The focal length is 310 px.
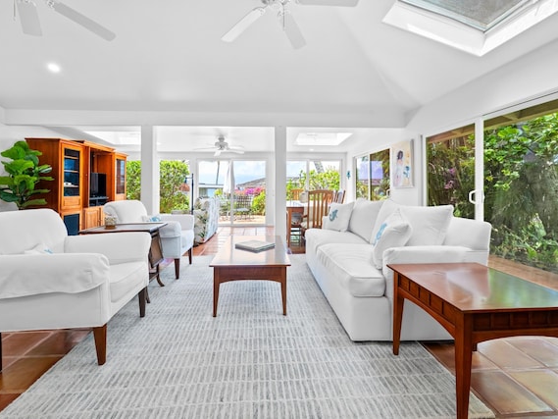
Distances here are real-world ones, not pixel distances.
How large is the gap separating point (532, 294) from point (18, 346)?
3.00m

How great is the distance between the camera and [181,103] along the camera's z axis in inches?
193

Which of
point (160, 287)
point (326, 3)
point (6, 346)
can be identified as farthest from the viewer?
point (160, 287)

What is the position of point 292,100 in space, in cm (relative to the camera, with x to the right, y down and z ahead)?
(21, -170, 487)

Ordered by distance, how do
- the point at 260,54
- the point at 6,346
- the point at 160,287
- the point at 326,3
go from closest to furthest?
1. the point at 6,346
2. the point at 326,3
3. the point at 160,287
4. the point at 260,54

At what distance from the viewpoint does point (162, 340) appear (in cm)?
213

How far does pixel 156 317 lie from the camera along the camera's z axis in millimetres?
2522

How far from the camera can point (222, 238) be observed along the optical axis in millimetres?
6526

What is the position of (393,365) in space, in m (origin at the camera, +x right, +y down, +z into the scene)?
(0.67, 0.92, 1.84)

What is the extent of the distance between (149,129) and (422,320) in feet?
15.3

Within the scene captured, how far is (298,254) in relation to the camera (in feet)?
16.4

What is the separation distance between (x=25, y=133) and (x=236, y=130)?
3644 mm

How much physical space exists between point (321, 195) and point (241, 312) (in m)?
3.03

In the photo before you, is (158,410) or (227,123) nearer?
(158,410)

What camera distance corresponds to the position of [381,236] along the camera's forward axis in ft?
7.32

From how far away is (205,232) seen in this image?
5883 mm

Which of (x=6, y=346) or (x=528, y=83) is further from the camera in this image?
(x=528, y=83)

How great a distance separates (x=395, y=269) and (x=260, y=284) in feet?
5.97

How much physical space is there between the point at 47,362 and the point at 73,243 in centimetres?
91

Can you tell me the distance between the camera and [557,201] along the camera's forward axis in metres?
2.70

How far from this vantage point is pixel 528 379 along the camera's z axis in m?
1.74

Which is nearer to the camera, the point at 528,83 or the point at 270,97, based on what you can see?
the point at 528,83

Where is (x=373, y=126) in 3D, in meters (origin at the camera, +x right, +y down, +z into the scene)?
(1.55, -1.37, 5.15)
